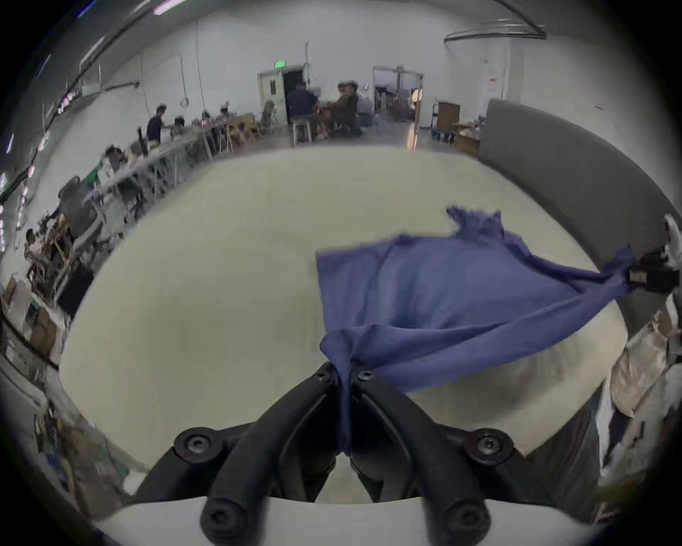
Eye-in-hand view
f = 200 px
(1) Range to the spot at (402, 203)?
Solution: 56.0 centimetres
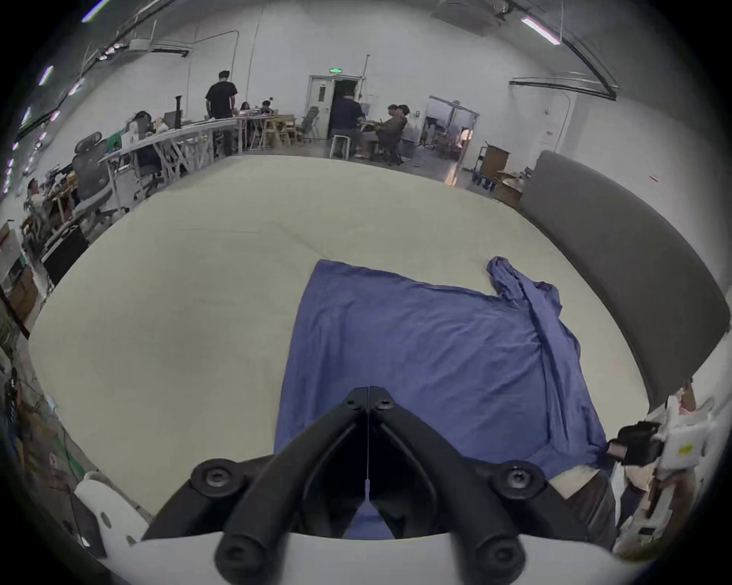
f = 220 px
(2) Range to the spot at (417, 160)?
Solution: 494.0 centimetres
